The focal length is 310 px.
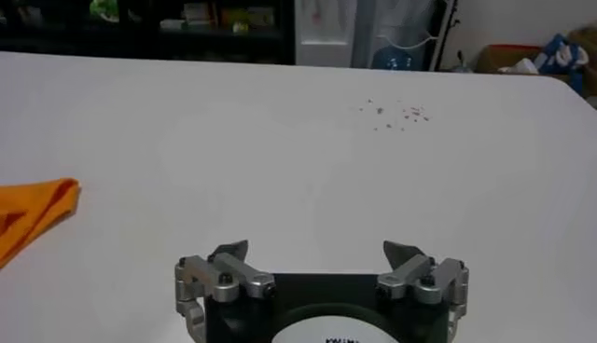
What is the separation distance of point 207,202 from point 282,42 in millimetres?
1498

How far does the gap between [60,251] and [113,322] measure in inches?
4.15

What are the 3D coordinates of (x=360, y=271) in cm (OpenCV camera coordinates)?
(5.3, 9.0, 27.8)

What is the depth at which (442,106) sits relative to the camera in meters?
0.485

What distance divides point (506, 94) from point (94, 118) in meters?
0.666

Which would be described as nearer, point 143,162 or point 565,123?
point 143,162

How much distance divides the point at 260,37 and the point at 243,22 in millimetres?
197

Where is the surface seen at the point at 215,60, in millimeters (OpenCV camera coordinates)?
(-556, -720, 1946)

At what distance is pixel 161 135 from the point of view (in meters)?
0.432

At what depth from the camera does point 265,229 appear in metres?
0.313

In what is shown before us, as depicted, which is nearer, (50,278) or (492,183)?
(50,278)

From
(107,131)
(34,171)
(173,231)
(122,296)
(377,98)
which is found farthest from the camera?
(377,98)

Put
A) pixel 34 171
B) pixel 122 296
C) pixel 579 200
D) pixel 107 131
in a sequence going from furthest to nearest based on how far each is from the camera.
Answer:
1. pixel 107 131
2. pixel 34 171
3. pixel 579 200
4. pixel 122 296

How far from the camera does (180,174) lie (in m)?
0.373

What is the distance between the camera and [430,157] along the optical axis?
393 millimetres

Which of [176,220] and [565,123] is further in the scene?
[565,123]

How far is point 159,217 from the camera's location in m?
0.325

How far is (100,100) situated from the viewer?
0.506m

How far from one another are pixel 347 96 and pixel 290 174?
0.209 m

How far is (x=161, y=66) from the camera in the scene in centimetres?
59.9

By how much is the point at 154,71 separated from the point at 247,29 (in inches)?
48.18

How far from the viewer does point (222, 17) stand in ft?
5.800

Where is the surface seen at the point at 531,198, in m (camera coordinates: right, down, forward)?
(0.259, 0.029, 0.342)
